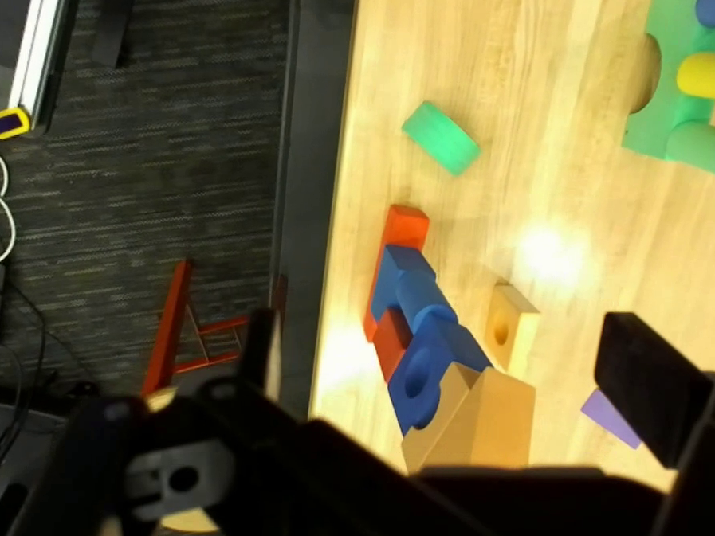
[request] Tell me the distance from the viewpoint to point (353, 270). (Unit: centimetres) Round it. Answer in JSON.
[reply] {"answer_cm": 65}
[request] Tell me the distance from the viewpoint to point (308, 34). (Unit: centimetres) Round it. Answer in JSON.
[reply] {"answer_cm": 145}
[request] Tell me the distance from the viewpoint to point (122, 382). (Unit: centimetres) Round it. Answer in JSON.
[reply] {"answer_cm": 169}
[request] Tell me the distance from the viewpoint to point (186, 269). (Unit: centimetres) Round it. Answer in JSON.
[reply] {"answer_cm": 154}
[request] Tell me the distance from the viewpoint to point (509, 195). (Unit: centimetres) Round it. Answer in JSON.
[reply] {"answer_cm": 65}
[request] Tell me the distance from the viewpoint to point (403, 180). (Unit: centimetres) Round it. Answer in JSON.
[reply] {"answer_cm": 62}
